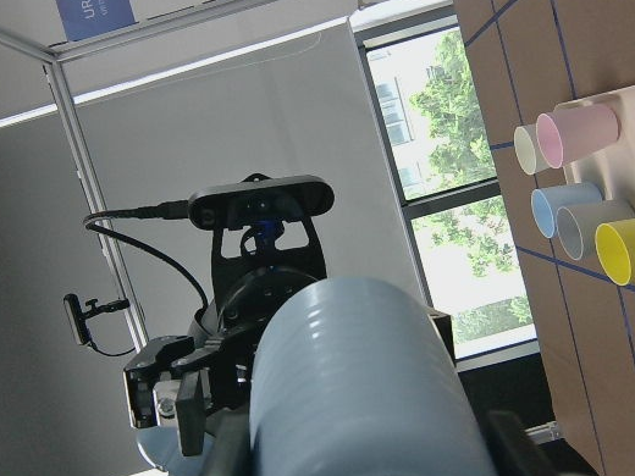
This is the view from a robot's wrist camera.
[request] Looking at this photo, what's the depth of the spot at (x=161, y=180), in m?
[reply] 2.24m.
[request] Distance of the spot at (x=231, y=353) from the lens, in m?
[reply] 0.27m.
[request] distance camera the spot at (x=215, y=71)
(in m)
[reply] 2.17m.
[request] Would you say the spot at (x=338, y=453) or the spot at (x=275, y=161) is farther from the camera?
[reply] The spot at (x=275, y=161).
[request] In this image, which is closer: the spot at (x=178, y=125) or the spot at (x=195, y=206)?
[reply] The spot at (x=195, y=206).
[request] how far the spot at (x=231, y=353) from the spot at (x=178, y=125)
(in m)
[reply] 2.06m.
[request] how far the spot at (x=161, y=180) from the spot at (x=195, y=206)
(in m)
[reply] 2.00m.
